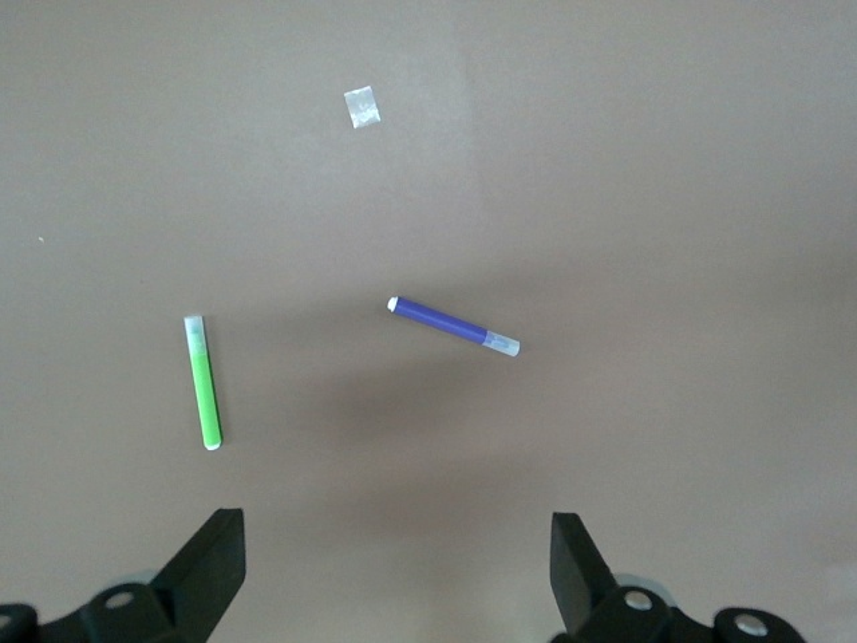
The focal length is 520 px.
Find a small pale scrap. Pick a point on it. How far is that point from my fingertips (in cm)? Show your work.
Where the fingertips would meet: pixel (400, 523), depth ≈ 16.4 cm
Small pale scrap: pixel (362, 107), depth ≈ 43.6 cm
Ahead = object depth − fingertip depth = 43.6 − 16.4 = 27.2 cm
Right of the fingertips ≈ -4.9 cm
Down from the fingertips ≈ -24.7 cm
Straight-line distance = √(ahead² + right² + down²) = √(27.2² + (-4.9)² + (-24.7)²) = 37.1 cm
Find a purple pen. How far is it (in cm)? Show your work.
Position in the image: (454, 327)
Opposite edges: (389, 302), (520, 350)
Size in pixels = √((520 − 389)² + (350 − 302)²) = 140 px
Physical size ≈ 13.3 cm
Distance from the camera = focal length × physical size ÷ size in pixels = 520 × 13.3 ÷ 140 = 49.4 cm
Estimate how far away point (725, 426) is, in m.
0.537
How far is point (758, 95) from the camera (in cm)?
46.1
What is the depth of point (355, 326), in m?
0.488
